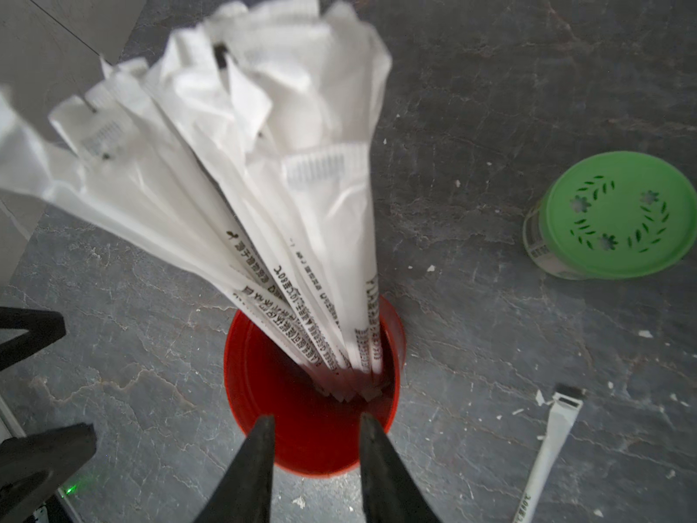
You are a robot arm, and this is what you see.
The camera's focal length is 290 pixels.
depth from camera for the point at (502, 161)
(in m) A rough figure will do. 0.24 m
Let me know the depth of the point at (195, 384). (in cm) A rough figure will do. 28 cm
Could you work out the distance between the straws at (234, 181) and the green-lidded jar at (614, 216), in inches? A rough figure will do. 8 in
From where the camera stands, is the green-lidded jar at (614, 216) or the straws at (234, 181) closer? The straws
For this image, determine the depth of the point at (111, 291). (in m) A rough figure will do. 0.32 m
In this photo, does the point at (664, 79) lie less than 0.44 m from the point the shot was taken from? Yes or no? Yes
